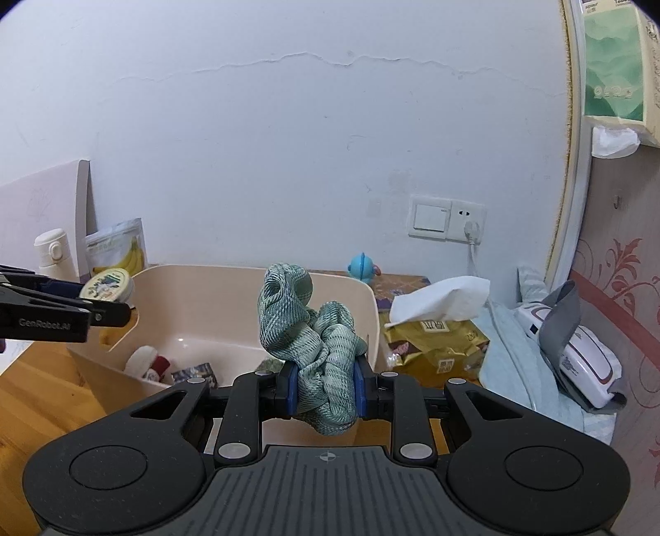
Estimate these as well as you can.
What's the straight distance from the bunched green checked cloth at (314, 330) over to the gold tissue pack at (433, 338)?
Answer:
Around 23.9cm, point to point.
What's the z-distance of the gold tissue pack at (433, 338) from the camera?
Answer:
Roughly 33.8cm from the viewpoint.
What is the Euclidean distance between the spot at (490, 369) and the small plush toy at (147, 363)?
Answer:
They're about 43.6cm apart.
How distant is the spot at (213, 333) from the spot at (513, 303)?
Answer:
I'd say 70.7cm.
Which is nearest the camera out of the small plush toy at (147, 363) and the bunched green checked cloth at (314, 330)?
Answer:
The bunched green checked cloth, it seems.
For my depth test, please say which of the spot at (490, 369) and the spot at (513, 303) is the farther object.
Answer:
I think the spot at (513, 303).
